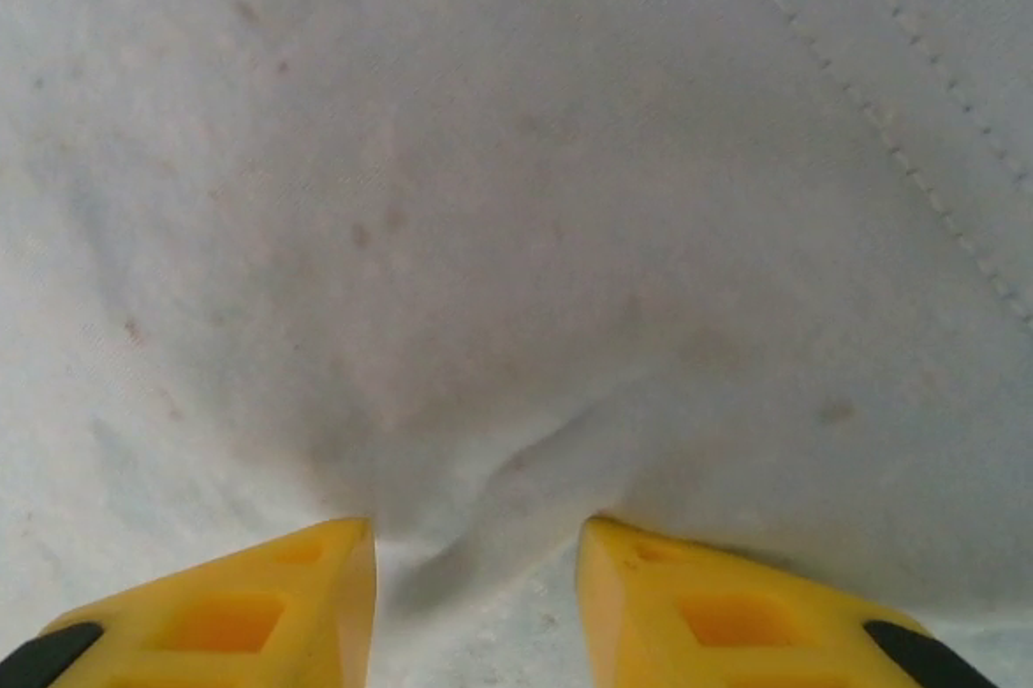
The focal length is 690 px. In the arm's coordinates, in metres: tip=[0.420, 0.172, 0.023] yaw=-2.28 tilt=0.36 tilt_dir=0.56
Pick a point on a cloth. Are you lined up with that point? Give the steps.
Cloth: at (476, 212)
Where the gripper would land: (488, 531)
Error right in the picture ≈ -0.001 m
Error up in the picture ≈ 0.046 m
Picture right, in the arm's axes = (cos(yaw), sin(yaw)) = (cos(-2.28), sin(-2.28)) = (-0.651, -0.759)
Picture up, in the arm's axes = (-sin(yaw), cos(yaw)) = (0.759, -0.651)
Move = error right × picture right + error up × picture up = -0.001 × (-0.651, -0.759) + 0.046 × (0.759, -0.651) = (0.036, -0.029) m
New position = tip + move = (0.420, 0.172) + (0.036, -0.029) = (0.456, 0.143) m
Length of the move = √(0.036² + (-0.029)²) = 0.046 m
Lined up (within 0.02 m)? 0.046 ≥ 0.02, so no
